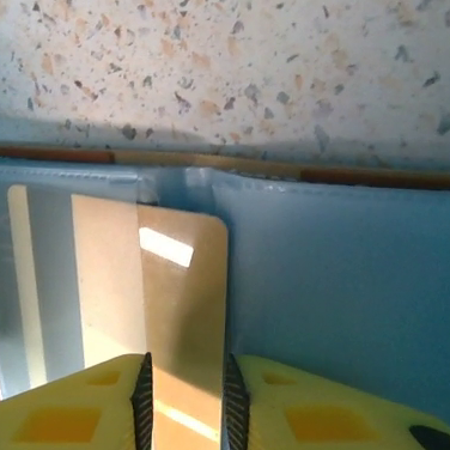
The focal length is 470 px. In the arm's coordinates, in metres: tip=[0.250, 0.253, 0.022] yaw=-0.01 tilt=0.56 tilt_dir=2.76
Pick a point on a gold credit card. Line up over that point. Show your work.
Gold credit card: at (181, 306)
Going straight down, the gripper lands at: (197, 369)
Offset right in the image ≈ -0.003 m
Offset up in the image ≈ 0.013 m
Image right, in the arm's axes = (cos(yaw), sin(yaw)) = (cos(-0.01), sin(-0.01)) = (1.000, -0.010)
Image up, in the arm's axes = (-sin(yaw), cos(yaw)) = (0.010, 1.000)
Move = offset right × image right + offset up × image up = -0.003 × (1.000, -0.010) + 0.013 × (0.010, 1.000) = (-0.003, 0.013) m
Target = tip + move = (0.250, 0.253) + (-0.003, 0.013) = (0.247, 0.266) m
Distance to move = √((-0.003)² + 0.013²) = 0.013 m
Lined up before the move (within 0.02 m)? 0.013 < 0.02, so yes
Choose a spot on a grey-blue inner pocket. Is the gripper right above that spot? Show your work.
Grey-blue inner pocket: at (372, 295)
Going straight down, the gripper lands at: (197, 369)
Offset right in the image ≈ 0.032 m
Offset up in the image ≈ 0.023 m
Image right, in the arm's axes = (cos(yaw), sin(yaw)) = (cos(-0.01), sin(-0.01)) = (1.000, -0.010)
Image up, in the arm's axes = (-sin(yaw), cos(yaw)) = (0.010, 1.000)
Move = offset right × image right + offset up × image up = 0.032 × (1.000, -0.010) + 0.023 × (0.010, 1.000) = (0.032, 0.023) m
Target = tip + move = (0.250, 0.253) + (0.032, 0.023) = (0.282, 0.276) m
Distance to move = √(0.032² + 0.023²) = 0.039 m
Lined up (within 0.02 m)? 0.039 ≥ 0.02, so no
